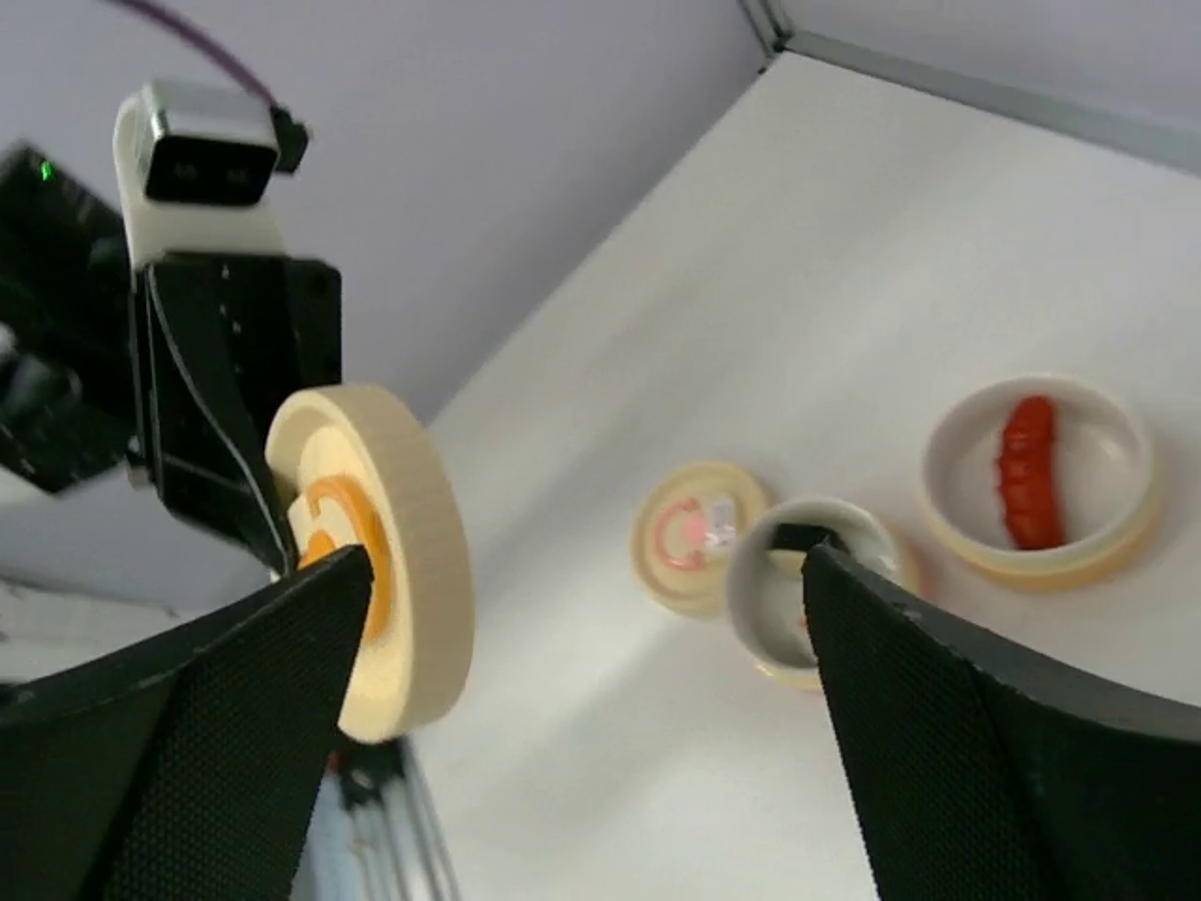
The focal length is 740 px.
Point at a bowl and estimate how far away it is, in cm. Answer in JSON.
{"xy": [1108, 468], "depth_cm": 39.1}
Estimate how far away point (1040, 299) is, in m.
0.479
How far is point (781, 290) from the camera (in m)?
0.613
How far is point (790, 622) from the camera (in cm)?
45.1
